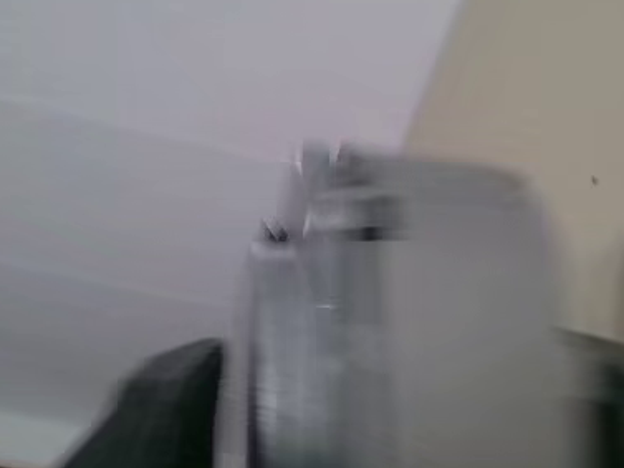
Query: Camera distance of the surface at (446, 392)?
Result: In camera coordinates, the surface at (446, 392) has a depth of 7.0 centimetres.
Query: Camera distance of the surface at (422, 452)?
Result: In camera coordinates, the surface at (422, 452) has a depth of 6.8 centimetres.
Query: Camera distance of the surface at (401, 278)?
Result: In camera coordinates, the surface at (401, 278) has a depth of 7.4 centimetres.
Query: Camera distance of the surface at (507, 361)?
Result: In camera coordinates, the surface at (507, 361) has a depth of 7.1 centimetres.
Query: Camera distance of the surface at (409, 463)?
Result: In camera coordinates, the surface at (409, 463) has a depth of 6.8 centimetres.
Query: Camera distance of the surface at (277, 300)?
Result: In camera coordinates, the surface at (277, 300) has a depth of 8.2 centimetres.
